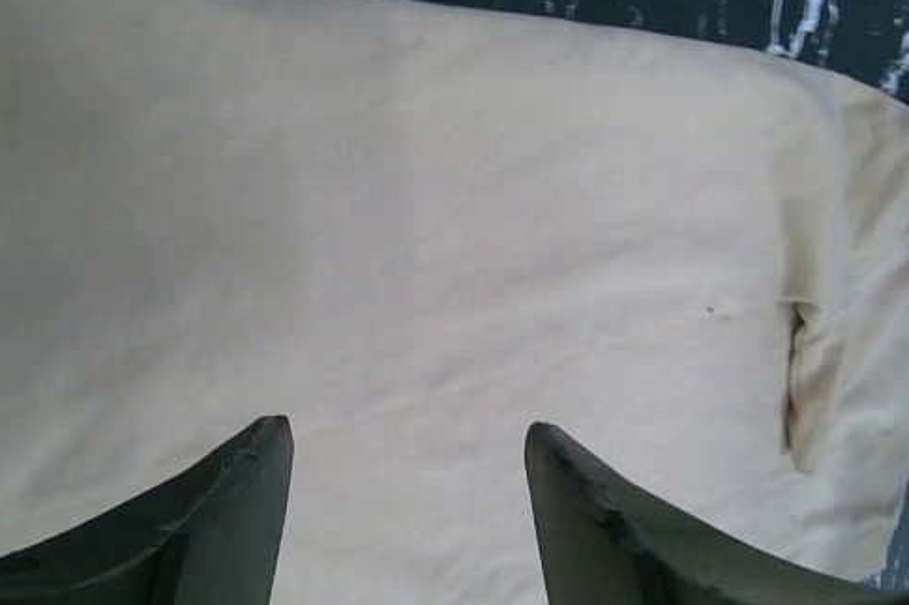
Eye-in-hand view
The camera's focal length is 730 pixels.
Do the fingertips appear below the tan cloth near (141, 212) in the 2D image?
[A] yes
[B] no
[A]
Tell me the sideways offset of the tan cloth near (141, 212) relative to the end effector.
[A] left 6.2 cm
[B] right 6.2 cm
[A]
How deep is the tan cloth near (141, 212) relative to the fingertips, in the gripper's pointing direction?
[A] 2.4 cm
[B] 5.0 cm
[B]
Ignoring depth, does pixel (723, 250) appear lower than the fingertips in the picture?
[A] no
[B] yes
[A]
